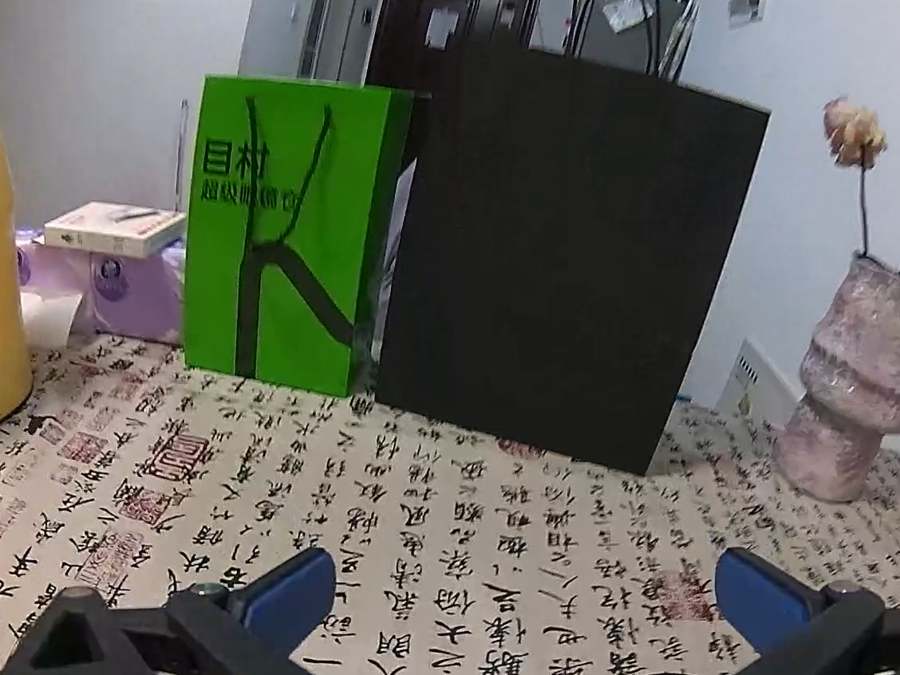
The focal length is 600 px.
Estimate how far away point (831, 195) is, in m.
1.269
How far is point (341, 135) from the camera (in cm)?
43.7
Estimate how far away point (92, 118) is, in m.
2.167
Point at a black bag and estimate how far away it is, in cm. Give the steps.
Position in the image: (576, 204)
Edge pixels: (409, 208), (711, 296)
Size in the image = √((711 − 409)² + (296 − 208)²) = 315 px
True size ≈ 25.9 cm
Depth = focal length × true size ÷ size in the image = 600 × 25.9 ÷ 315 = 49.3 cm
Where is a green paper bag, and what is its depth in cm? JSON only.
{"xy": [297, 164], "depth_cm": 44.7}
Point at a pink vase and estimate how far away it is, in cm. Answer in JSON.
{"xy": [878, 345], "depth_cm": 50.4}
